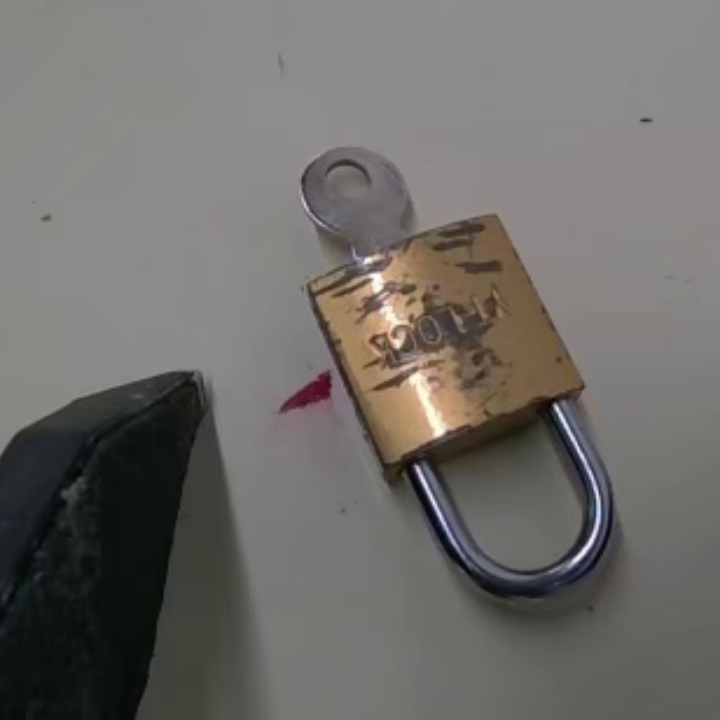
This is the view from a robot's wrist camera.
**Would the small brass padlock at [450, 354] make it through a 4.6 centimetres-wide passage?**
Yes.

**Could you estimate how far the small brass padlock at [450, 354] is from the camera? Reply in plain English.**
The depth is 9.8 centimetres.

**How long is it, the small brass padlock at [450, 354]? Reply in plain English.**
Probably 5.9 centimetres.

